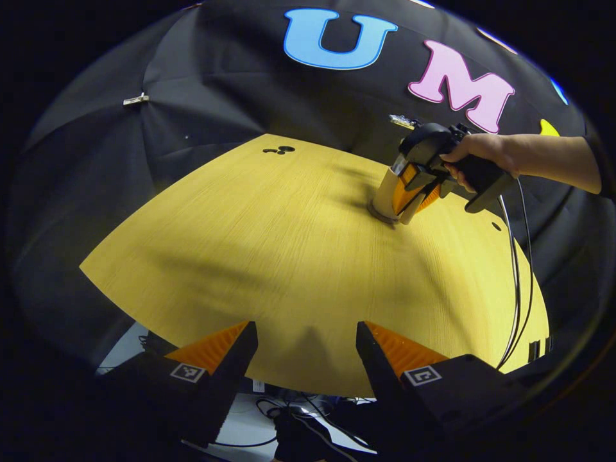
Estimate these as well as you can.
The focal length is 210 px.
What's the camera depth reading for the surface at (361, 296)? 0.266 m
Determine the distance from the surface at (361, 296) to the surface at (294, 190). 0.288 m
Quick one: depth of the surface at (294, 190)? 0.440 m
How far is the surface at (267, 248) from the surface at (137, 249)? 0.214 m
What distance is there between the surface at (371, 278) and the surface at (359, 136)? 0.575 m
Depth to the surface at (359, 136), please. 0.635 m
